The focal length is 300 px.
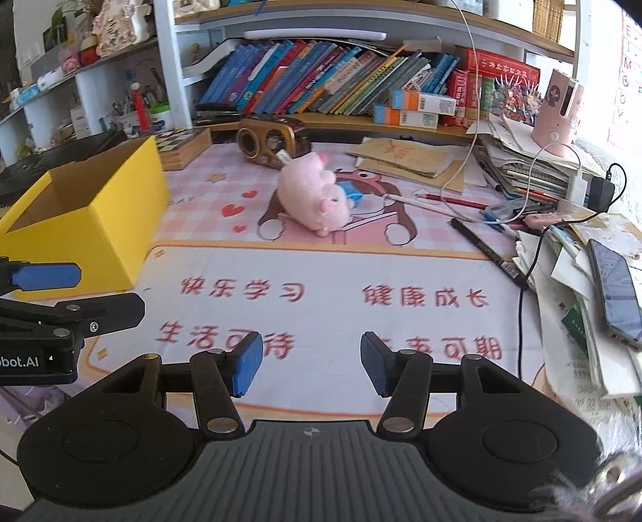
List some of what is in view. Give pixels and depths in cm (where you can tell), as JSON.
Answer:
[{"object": "yellow cardboard box", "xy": [100, 217], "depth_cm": 24.8}, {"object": "small brown retro radio", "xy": [273, 139], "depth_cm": 46.6}, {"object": "chequered board", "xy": [181, 143], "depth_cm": 55.1}, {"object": "pink plush pig", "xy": [311, 193], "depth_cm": 34.5}, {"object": "phone", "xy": [616, 289]}]

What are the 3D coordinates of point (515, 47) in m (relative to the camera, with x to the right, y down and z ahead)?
(0.616, -0.653, 0.549)

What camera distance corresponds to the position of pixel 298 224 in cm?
39.1

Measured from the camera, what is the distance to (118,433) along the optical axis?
46mm

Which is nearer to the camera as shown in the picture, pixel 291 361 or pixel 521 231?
pixel 291 361

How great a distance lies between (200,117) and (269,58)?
0.226 metres

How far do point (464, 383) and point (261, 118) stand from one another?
521 mm

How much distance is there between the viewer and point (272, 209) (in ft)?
1.378

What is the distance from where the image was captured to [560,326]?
234mm

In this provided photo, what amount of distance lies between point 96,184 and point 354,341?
48.4 cm

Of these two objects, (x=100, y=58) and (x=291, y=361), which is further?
(x=100, y=58)

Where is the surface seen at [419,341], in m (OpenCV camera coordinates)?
(0.100, 0.068, 0.256)

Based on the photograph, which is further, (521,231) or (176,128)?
(176,128)

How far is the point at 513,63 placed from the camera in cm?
47.2

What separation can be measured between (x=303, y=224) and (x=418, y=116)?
415 millimetres

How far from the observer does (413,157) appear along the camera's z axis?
0.525m

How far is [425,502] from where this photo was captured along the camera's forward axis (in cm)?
3.5

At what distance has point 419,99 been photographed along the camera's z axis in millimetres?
540
